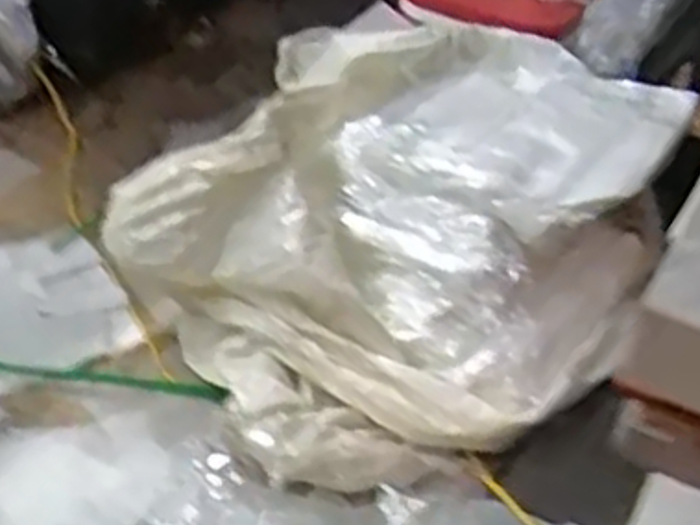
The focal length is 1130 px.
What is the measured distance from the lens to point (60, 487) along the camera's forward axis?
1.56m

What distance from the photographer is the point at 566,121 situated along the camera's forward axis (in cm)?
167.5

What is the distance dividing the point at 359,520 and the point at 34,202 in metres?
0.85

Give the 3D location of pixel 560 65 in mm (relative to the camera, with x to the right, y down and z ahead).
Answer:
(356, -332, 1896)

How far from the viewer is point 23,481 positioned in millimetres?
1569

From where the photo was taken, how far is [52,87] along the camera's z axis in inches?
85.16

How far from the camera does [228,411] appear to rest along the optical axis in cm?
155.1

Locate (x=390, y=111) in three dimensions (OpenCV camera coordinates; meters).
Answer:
(0.061, -0.223, 1.676)

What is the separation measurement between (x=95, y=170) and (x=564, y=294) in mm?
927

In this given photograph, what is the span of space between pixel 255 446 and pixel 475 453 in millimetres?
325

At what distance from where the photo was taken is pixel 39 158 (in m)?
2.17

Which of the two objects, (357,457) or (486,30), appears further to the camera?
(486,30)

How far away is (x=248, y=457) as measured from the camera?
1477 mm

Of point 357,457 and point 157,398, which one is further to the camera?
point 157,398

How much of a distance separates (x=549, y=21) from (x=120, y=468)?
1.06 metres

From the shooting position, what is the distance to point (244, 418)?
4.887 ft

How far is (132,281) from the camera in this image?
1796 millimetres

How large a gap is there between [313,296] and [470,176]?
0.28 m

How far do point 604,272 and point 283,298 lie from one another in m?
0.45

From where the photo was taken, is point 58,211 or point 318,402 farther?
point 58,211

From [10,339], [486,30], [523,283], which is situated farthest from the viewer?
[486,30]

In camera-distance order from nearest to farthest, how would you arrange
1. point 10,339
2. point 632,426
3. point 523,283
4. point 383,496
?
point 632,426, point 383,496, point 523,283, point 10,339

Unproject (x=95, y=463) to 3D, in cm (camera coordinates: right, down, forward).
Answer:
(-35.3, 27.8, 160.2)
